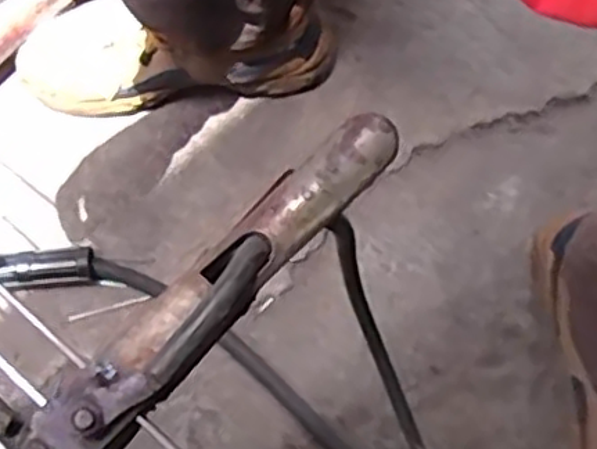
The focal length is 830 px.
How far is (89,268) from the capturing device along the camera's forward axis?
68.6 centimetres

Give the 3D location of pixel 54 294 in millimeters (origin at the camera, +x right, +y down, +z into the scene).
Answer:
(-206, 59, 691)

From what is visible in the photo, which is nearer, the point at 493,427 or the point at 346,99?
the point at 493,427

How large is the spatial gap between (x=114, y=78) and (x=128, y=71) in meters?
0.015

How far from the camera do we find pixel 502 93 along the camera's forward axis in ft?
2.530

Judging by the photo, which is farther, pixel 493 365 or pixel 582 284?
pixel 493 365

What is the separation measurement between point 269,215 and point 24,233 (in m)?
0.509

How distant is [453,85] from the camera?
76.4cm

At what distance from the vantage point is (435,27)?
78.0 centimetres

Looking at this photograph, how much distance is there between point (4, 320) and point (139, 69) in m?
0.241

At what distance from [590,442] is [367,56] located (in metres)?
0.374

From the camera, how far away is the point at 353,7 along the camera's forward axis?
0.793 metres

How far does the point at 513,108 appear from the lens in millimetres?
770

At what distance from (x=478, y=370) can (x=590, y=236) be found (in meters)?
0.153

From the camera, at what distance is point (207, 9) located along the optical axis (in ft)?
2.056

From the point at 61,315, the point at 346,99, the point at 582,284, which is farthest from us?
the point at 346,99

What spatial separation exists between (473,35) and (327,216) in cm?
53.2

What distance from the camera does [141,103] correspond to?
737 mm

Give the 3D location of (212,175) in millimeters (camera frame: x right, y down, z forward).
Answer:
(-75, -43, 715)

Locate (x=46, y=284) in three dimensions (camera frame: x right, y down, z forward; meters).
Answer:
(-0.213, 0.051, 0.687)

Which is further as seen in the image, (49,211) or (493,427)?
(49,211)

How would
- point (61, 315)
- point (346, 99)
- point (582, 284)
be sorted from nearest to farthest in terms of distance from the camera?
1. point (582, 284)
2. point (61, 315)
3. point (346, 99)

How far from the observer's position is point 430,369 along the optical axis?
699mm
